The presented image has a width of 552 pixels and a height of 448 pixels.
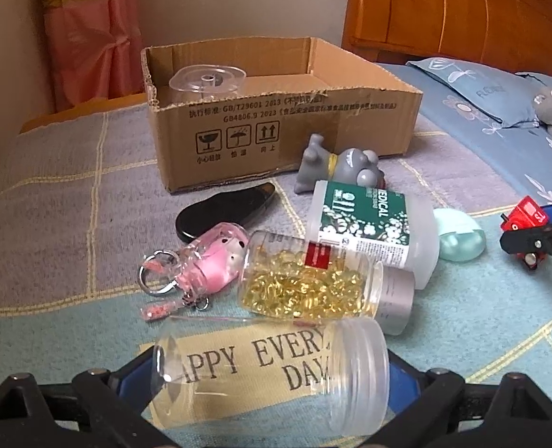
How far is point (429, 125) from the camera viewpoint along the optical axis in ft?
1.48

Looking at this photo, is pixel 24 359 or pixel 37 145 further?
pixel 37 145

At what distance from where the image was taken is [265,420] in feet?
0.51

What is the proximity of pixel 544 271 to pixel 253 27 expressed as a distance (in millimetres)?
1129

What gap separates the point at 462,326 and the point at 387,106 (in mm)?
204

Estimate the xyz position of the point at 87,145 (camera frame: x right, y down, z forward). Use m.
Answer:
(-0.201, -0.090, 0.338)

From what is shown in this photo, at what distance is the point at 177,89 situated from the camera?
0.31m

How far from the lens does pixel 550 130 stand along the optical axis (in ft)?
2.86

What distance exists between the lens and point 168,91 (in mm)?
425

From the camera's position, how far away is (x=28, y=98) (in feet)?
1.85

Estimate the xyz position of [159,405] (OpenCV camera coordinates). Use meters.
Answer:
(-0.043, 0.066, 0.114)

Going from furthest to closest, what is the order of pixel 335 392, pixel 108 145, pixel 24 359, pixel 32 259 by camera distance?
pixel 108 145 > pixel 32 259 > pixel 24 359 > pixel 335 392

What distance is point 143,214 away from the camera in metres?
0.26

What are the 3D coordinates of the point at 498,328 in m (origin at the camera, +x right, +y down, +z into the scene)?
(0.155, 0.068, 0.203)

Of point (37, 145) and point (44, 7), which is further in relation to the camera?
point (44, 7)

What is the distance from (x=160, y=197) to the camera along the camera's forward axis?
0.28m

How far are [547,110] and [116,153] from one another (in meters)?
1.18

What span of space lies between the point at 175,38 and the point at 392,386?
46.03 inches

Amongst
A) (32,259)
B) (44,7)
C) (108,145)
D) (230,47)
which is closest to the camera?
(32,259)

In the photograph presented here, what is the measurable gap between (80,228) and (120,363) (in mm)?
124

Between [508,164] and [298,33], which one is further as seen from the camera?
[298,33]

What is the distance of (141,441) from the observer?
0.06 metres

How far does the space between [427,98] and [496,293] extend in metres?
0.81
